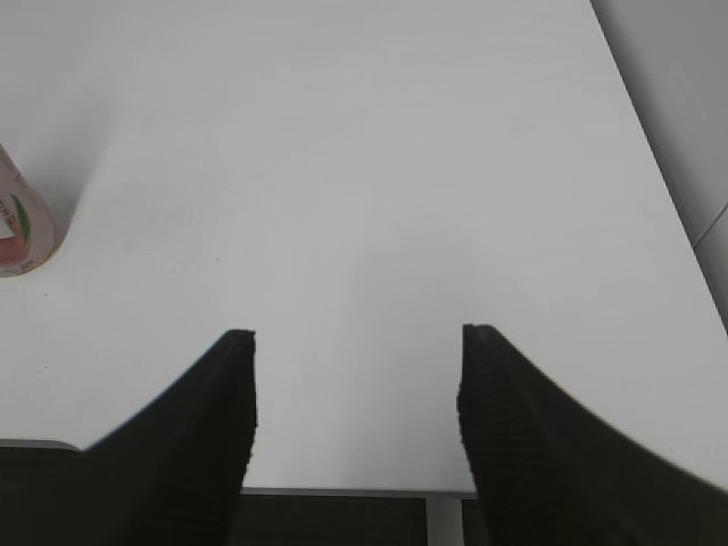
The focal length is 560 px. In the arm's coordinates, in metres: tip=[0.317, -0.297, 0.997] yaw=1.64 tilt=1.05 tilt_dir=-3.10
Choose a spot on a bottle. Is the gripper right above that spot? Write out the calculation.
Bottle: at (29, 241)
Where the gripper would land: (336, 542)
Offset right in the picture: about -0.216 m
Offset up in the picture: about 0.188 m
Picture right, in the arm's axes = (cos(yaw), sin(yaw)) = (cos(1.64), sin(1.64)) = (-0.069, 0.998)
Picture up, in the arm's axes = (-sin(yaw), cos(yaw)) = (-0.998, -0.069)
Move = offset right * picture right + offset up * picture up = -0.216 * (-0.069, 0.998) + 0.188 * (-0.998, -0.069) = (-0.173, -0.229) m
Target = tip + move = (0.317, -0.297) + (-0.173, -0.229) = (0.144, -0.526) m
Length of the move = sqrt((-0.173)^2 + (-0.229)^2) = 0.287 m
Lined up (within 0.02 m)? 0.287 >= 0.02, so no
